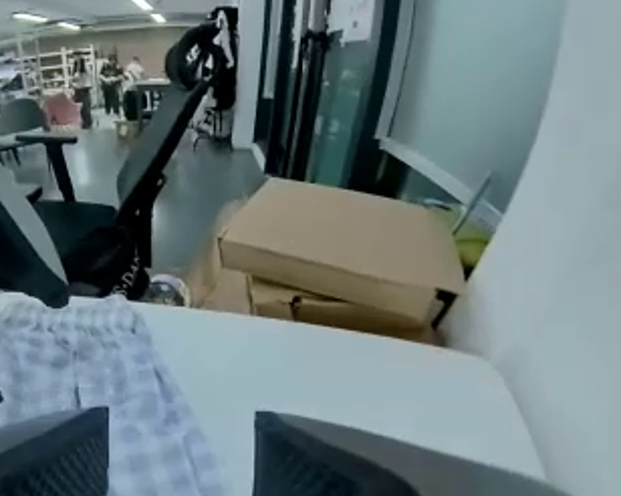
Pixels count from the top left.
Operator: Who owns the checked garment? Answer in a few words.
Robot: Can't tell from the photo.
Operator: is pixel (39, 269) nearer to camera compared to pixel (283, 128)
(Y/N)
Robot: Y
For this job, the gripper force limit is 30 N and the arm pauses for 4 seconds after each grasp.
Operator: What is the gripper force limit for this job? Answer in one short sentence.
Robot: The gripper force limit is 30 N.
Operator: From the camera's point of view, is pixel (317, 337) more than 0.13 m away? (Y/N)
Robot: Y
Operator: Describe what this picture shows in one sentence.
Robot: A checked garment lies on a white table in front of a gripper's dark jaws, with cardboard boxes, a chair and a large room beyond.
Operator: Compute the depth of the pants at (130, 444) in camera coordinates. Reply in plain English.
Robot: The depth is 0.154 m.
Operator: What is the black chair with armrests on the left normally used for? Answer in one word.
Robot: Sitting
